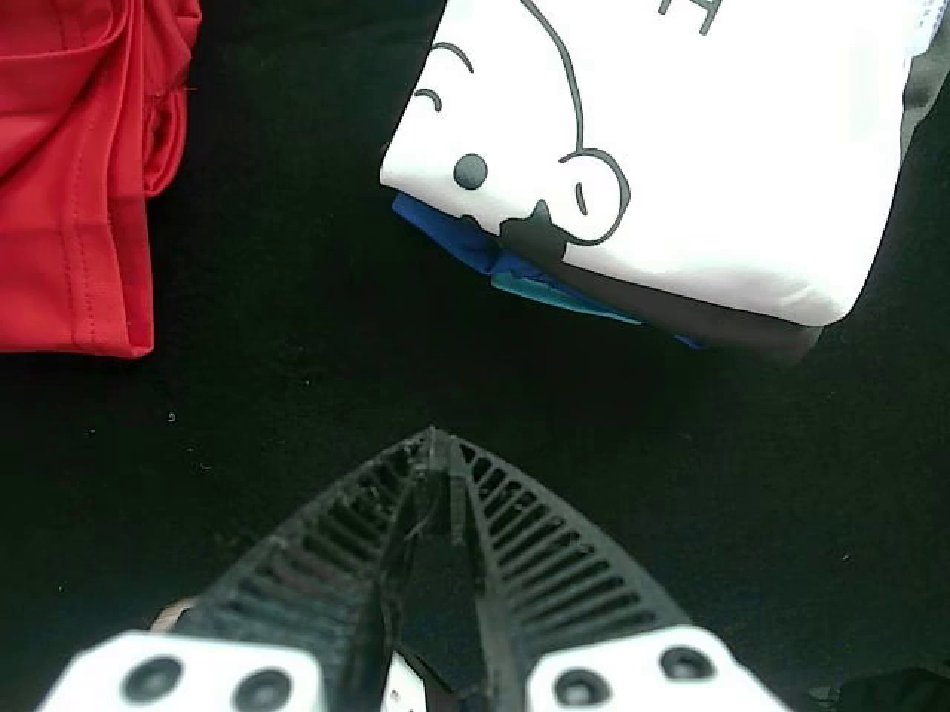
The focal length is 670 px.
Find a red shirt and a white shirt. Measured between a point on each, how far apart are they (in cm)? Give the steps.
Red shirt: at (74, 165), depth ≈ 22.3 cm
White shirt: at (668, 134), depth ≈ 20.1 cm
Difference in the image plane ≈ 18.9 cm
Depth difference = 22.3 − 20.1 = 2.2 cm
Total distance = √(difference in the image plane² + depth difference²) = √(18.9² + 2.2²) = 19.0 cm
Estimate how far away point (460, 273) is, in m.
0.271
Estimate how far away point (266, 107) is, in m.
0.255
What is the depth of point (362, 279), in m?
0.266
